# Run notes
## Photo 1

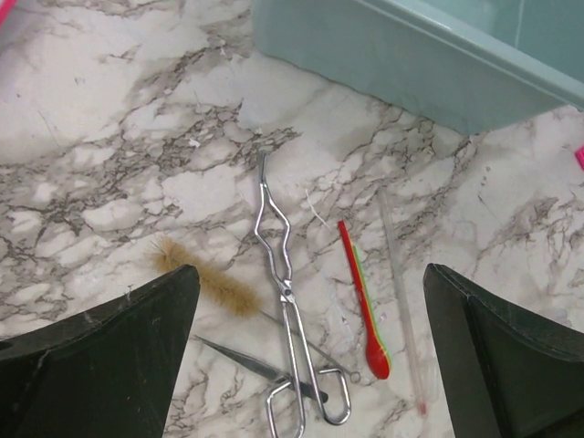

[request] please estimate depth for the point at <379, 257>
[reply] 36.1cm
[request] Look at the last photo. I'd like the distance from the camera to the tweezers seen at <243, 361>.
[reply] 31.2cm
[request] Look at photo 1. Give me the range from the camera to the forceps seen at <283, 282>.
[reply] 33.3cm
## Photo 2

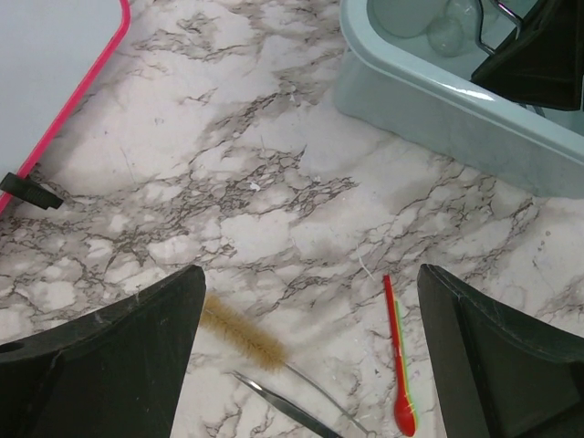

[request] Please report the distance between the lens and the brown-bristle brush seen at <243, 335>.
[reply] 33.4cm
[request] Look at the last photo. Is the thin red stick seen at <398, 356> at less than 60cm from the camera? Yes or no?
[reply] Yes
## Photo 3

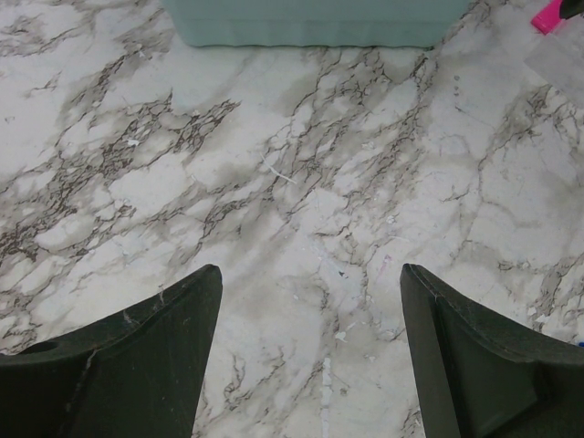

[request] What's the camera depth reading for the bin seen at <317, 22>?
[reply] 33.1cm
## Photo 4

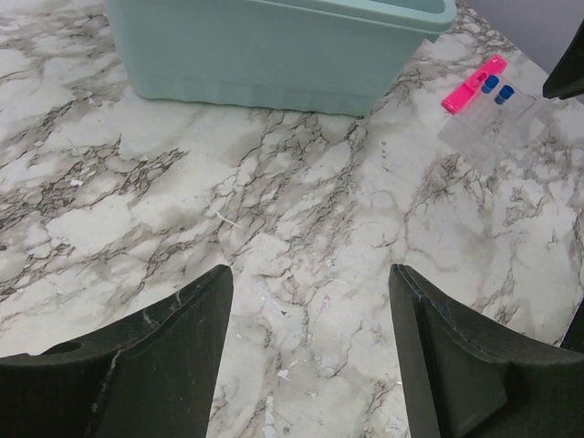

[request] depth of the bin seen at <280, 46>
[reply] 32.8cm
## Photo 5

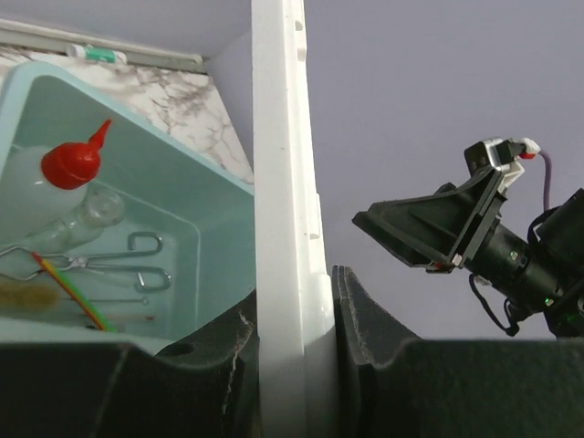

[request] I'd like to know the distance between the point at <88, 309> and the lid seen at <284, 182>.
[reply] 39.8cm
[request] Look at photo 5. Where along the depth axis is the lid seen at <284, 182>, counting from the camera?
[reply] 10.2cm
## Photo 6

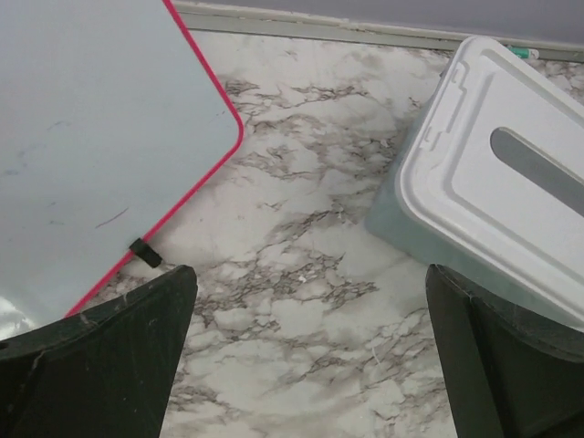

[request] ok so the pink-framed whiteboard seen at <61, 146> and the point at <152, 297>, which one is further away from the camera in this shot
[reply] The pink-framed whiteboard seen at <61, 146>
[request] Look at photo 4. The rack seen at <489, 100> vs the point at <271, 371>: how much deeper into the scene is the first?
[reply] 22.4cm
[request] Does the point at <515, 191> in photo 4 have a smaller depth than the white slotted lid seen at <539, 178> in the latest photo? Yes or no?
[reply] No
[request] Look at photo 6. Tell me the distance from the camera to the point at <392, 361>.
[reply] 43.6cm
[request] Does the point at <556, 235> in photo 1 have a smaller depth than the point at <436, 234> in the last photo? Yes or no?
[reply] No
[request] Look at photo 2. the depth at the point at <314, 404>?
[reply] 33.8cm
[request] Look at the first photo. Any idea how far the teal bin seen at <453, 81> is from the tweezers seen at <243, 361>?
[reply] 27.1cm
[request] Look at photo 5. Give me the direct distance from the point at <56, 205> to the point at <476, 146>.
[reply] 39.6cm
